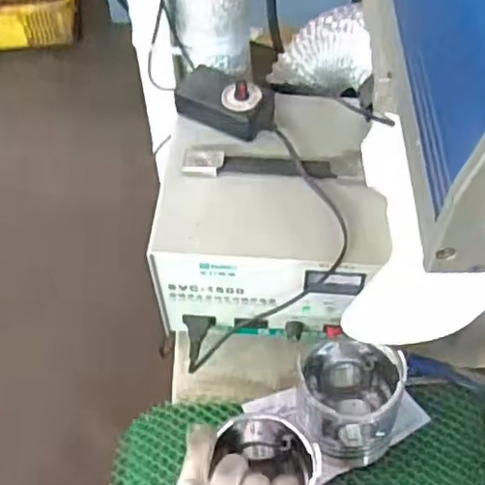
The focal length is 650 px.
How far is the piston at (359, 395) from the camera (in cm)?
57.8
